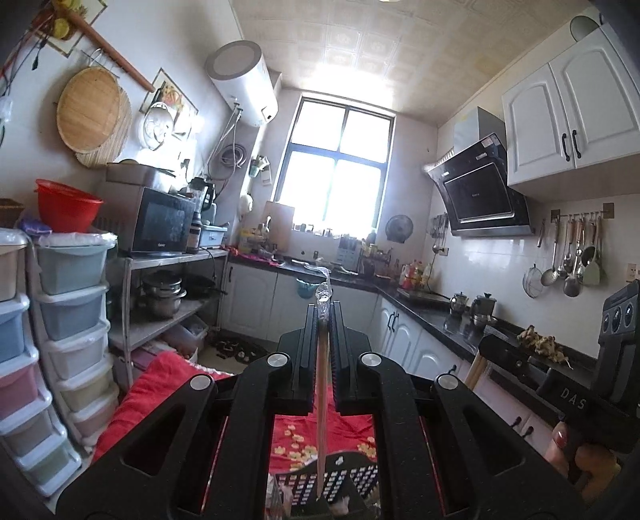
Who's farther from the camera here, the spot at pixel <239, 171> or the microwave at <160, 220>?
spot at pixel <239, 171>
how about the red floral cloth at <292, 436>, is it farther than 0.2 m from the camera
yes
does the camera sit more than 0.6 m from the spot at pixel <490, 145>
yes
From where this photo was taken, how far away is the spot at pixel <521, 269>? In m, please. Round it.
1.06
the spot at pixel <398, 177> or the spot at pixel <481, 145> nearer to camera
spot at pixel <481, 145>
